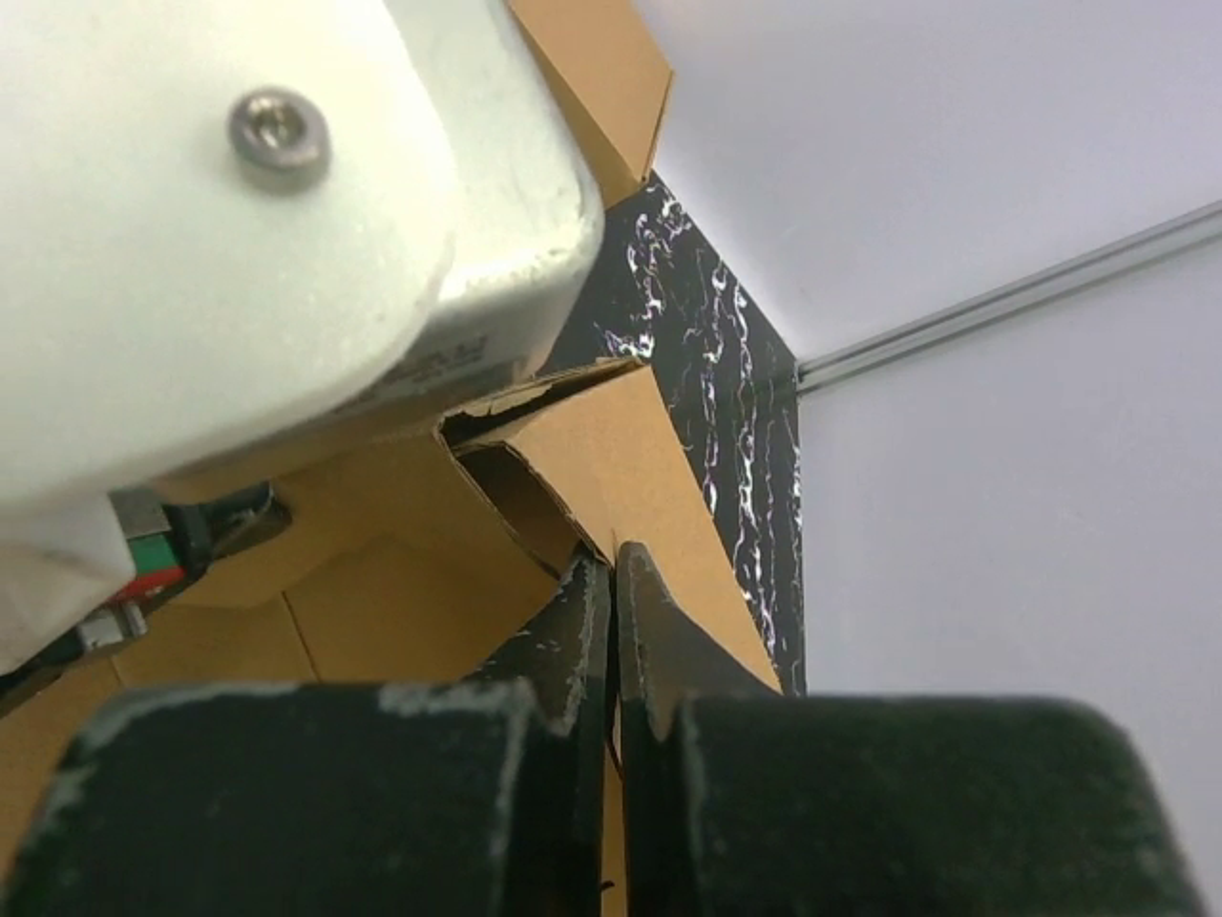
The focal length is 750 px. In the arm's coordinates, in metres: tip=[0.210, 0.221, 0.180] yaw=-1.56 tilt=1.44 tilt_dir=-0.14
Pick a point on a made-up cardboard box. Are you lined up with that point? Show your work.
Made-up cardboard box: at (354, 602)
Spot straight below the gripper: (349, 649)
Error right in the picture ≈ -0.005 m
Error up in the picture ≈ 0.011 m
Picture right, in the arm's axes = (cos(yaw), sin(yaw)) = (cos(-1.56), sin(-1.56)) = (0.011, -1.000)
Picture up, in the arm's axes = (-sin(yaw), cos(yaw)) = (1.000, 0.011)
Move = error right × picture right + error up × picture up = -0.005 × (0.011, -1.000) + 0.011 × (1.000, 0.011) = (0.011, 0.005) m
Goal = tip + move = (0.210, 0.221) + (0.011, 0.005) = (0.221, 0.226) m
Distance to move = √(0.011² + 0.005²) = 0.012 m
Lined up (within 0.02 m)? 0.012 < 0.02, so yes
